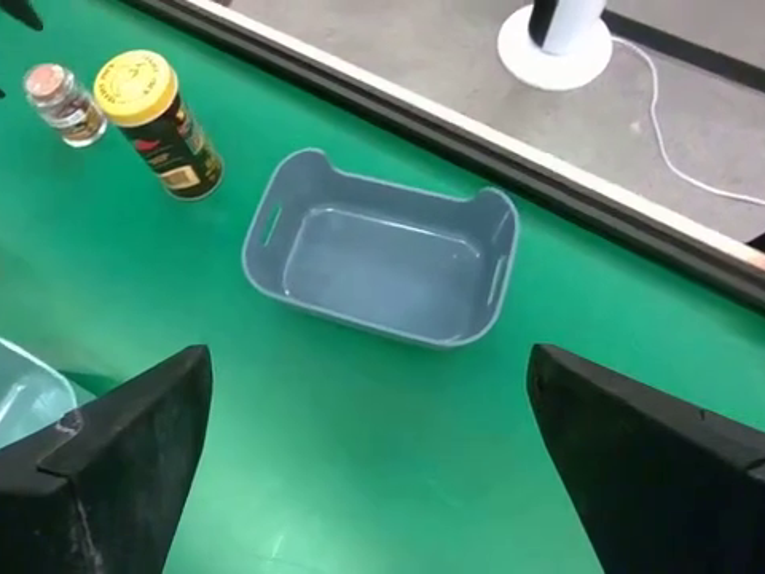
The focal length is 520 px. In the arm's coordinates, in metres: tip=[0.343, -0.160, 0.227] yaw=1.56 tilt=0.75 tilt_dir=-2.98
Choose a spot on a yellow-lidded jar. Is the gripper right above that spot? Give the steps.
Yellow-lidded jar: at (136, 90)
Going straight down, the gripper lands at: (410, 450)
Gap right in the picture ≈ -0.150 m
Gap up in the picture ≈ 0.199 m
Picture right, in the arm's axes = (cos(yaw), sin(yaw)) = (cos(1.56), sin(1.56)) = (0.011, 1.000)
Picture up, in the arm's axes = (-sin(yaw), cos(yaw)) = (-1.000, 0.011)
Move = gap right * picture right + gap up * picture up = -0.150 * (0.011, 1.000) + 0.199 * (-1.000, 0.011) = (-0.201, -0.148) m
Target = tip + move = (0.343, -0.160) + (-0.201, -0.148) = (0.142, -0.308) m
Length of the move = sqrt((-0.201)^2 + (-0.148)^2) = 0.250 m
Lined up (within 0.02 m)? 0.250 >= 0.02, so no
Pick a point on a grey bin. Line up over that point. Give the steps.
Grey bin: at (384, 255)
Going straight down, the gripper lands at: (410, 450)
Gap right in the picture ≈ -0.011 m
Gap up in the picture ≈ 0.131 m
Picture right, in the arm's axes = (cos(yaw), sin(yaw)) = (cos(1.56), sin(1.56)) = (0.011, 1.000)
Picture up, in the arm's axes = (-sin(yaw), cos(yaw)) = (-1.000, 0.011)
Move = gap right * picture right + gap up * picture up = -0.011 * (0.011, 1.000) + 0.131 * (-1.000, 0.011) = (-0.131, -0.010) m
Target = tip + move = (0.343, -0.160) + (-0.131, -0.010) = (0.212, -0.170) m
Length of the move = sqrt((-0.131)^2 + (-0.010)^2) = 0.131 m
Already lined up (within 0.02 m)? 0.131 >= 0.02, so no
